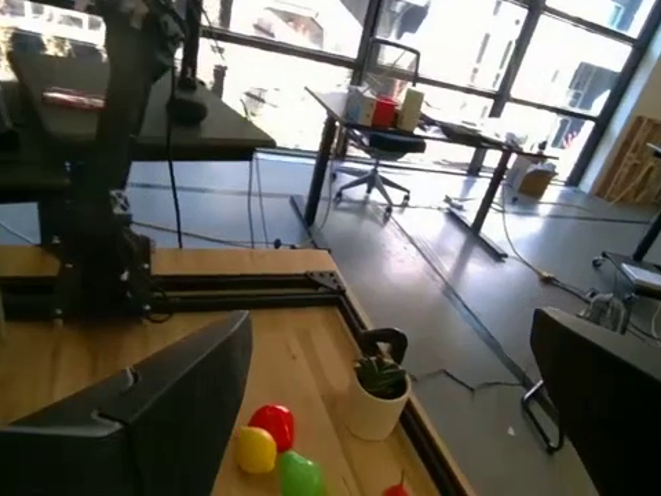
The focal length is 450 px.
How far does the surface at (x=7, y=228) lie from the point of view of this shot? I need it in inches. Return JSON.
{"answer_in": 80.9}

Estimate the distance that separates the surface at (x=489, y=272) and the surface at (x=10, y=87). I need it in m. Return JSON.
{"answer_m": 2.684}

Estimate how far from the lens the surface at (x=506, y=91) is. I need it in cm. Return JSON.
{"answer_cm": 450.7}

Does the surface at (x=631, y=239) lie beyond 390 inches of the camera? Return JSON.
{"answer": false}

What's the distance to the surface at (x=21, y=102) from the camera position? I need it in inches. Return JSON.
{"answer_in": 40.2}

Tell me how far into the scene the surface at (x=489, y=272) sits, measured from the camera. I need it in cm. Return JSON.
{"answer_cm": 296.9}

